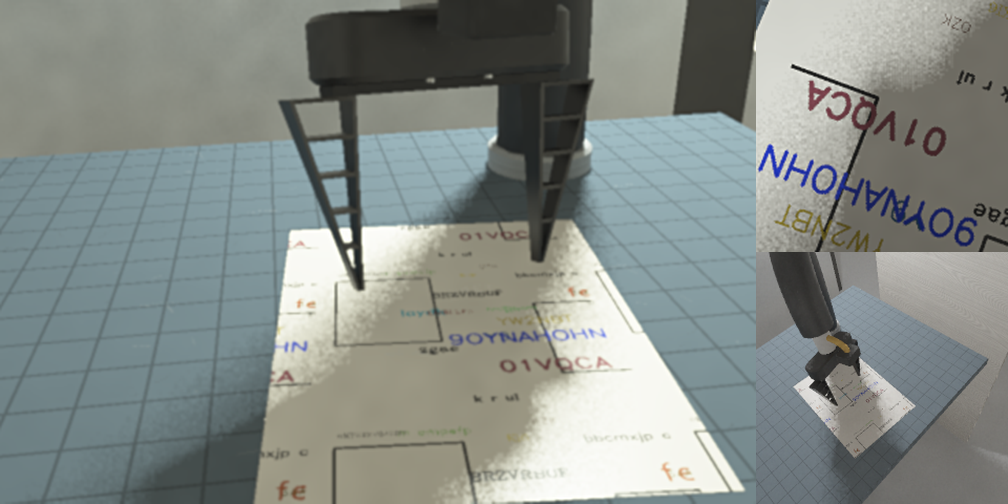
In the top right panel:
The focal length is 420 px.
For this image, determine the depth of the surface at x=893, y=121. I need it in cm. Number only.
17
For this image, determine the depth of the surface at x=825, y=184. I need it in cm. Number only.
17
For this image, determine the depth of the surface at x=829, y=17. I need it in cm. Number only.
18
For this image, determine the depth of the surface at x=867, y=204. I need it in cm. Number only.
17
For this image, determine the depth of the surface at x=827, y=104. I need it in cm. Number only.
18
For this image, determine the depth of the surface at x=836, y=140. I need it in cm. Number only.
17
